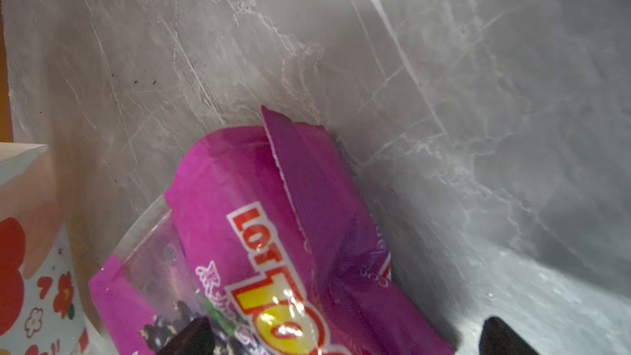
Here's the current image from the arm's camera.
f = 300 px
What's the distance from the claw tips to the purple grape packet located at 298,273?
approximately 26 mm

